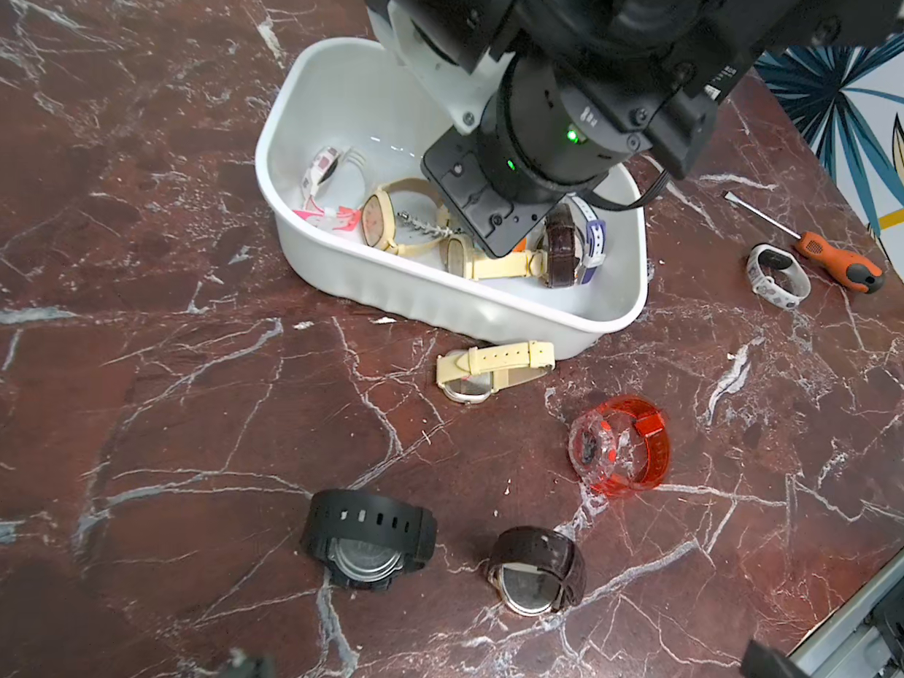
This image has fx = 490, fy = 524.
In an unmirrored copy of the camera image, which side of the brown watch located at 535,569 would the black watch located at 368,538 appear on: right or left? -> Left
In a frame centered on the black watch located at 368,538 with image x pointing right, is the x coordinate of the brown watch located at 535,569 negative or positive? -> Positive
